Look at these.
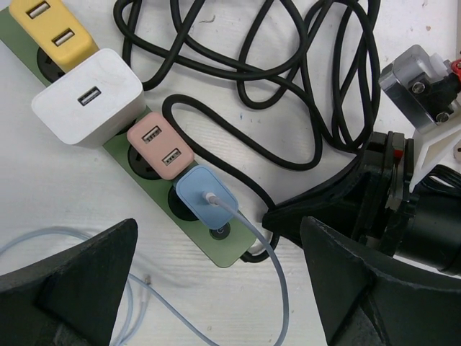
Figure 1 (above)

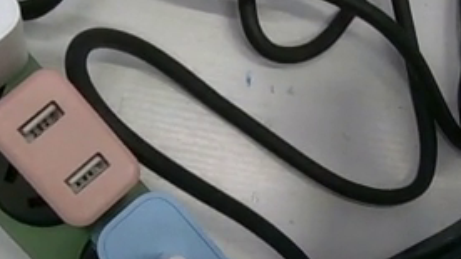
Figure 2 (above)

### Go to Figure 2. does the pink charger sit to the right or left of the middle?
left

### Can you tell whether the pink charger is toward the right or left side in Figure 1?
left

